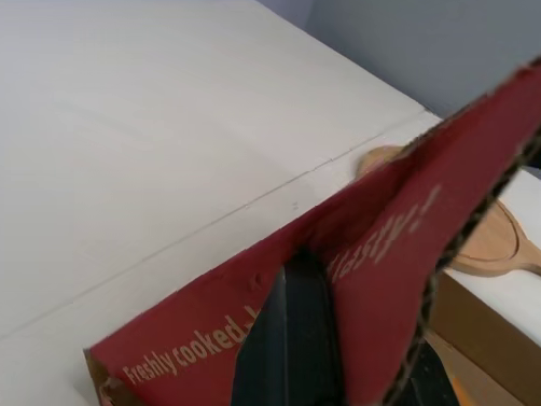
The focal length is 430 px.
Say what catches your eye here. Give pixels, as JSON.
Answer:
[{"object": "red cardboard", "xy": [387, 235]}]

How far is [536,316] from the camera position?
389mm

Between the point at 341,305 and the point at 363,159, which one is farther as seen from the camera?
the point at 363,159

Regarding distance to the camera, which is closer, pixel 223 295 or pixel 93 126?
pixel 223 295

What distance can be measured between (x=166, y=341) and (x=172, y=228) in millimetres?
206

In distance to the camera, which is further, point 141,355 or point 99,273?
point 99,273

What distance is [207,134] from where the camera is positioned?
1.473 feet

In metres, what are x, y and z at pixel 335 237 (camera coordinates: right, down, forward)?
(0.013, 0.007, 0.085)

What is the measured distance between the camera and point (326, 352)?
0.200 ft

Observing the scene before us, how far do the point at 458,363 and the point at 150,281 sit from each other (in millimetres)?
229

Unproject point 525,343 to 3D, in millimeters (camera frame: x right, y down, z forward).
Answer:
(175, 96, 282)

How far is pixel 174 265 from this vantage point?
0.997 feet

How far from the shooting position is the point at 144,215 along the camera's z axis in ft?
1.088

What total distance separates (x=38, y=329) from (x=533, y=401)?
32.8 centimetres

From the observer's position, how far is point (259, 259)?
9.5 centimetres

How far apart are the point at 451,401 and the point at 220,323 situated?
6.2 cm

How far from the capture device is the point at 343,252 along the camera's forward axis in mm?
82

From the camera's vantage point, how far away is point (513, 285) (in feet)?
1.359
